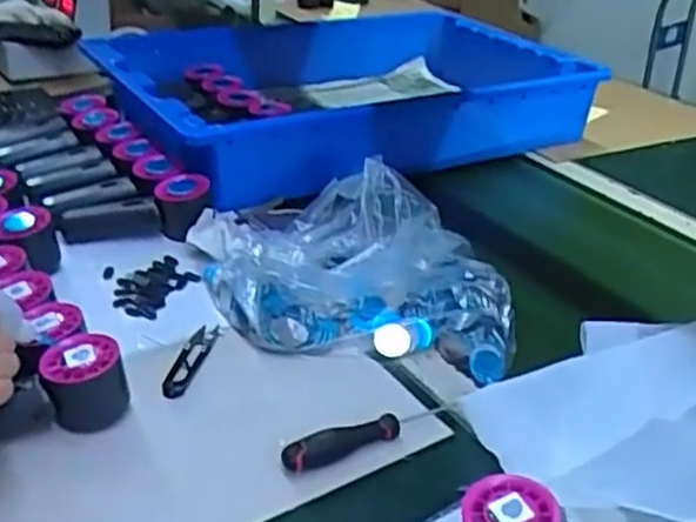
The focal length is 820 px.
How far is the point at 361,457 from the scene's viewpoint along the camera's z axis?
0.597m

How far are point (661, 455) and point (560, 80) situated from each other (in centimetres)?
66.9

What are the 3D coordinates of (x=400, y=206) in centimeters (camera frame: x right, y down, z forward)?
(5.0, -5.2, 78.9)

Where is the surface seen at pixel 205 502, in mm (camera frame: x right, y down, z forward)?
(-97, 164, 559)

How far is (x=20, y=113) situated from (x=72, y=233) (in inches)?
16.89

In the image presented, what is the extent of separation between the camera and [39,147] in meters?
1.051

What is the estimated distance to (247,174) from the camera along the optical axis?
949 millimetres

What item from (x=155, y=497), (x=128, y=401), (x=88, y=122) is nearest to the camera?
(x=155, y=497)

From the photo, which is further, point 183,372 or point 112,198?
point 112,198

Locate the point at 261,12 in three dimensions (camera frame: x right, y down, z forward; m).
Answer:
(-0.192, -0.554, 1.833)

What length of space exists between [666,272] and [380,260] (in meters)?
0.374

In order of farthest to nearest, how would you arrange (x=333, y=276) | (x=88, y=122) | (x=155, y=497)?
(x=88, y=122), (x=333, y=276), (x=155, y=497)

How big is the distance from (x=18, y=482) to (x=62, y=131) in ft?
1.915

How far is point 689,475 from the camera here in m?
0.571

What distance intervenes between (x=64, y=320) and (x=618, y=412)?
43.0 centimetres

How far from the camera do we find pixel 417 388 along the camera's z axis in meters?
0.670

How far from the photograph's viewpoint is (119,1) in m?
1.603

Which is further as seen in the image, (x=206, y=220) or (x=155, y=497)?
(x=206, y=220)

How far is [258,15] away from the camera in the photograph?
1857 mm

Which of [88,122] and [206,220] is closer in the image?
[206,220]

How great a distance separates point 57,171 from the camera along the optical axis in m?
1.016

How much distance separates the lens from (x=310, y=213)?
2.883 feet

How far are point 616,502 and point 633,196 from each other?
592 millimetres
